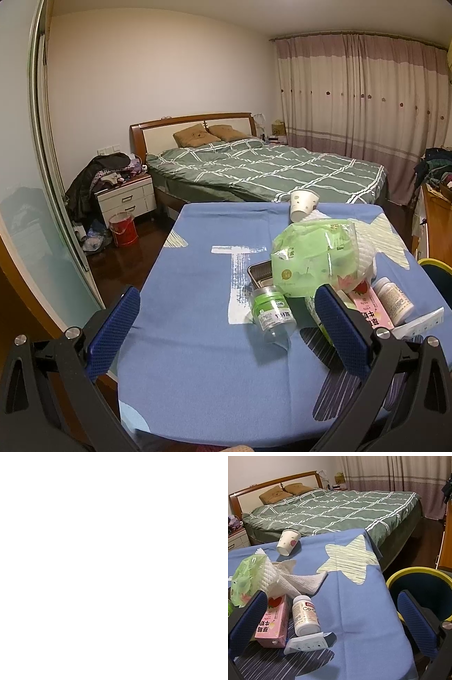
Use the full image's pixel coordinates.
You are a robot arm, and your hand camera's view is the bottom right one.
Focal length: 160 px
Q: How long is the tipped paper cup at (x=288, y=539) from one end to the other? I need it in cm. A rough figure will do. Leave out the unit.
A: 11
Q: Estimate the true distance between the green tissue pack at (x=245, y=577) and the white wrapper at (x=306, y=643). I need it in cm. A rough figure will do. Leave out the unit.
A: 19
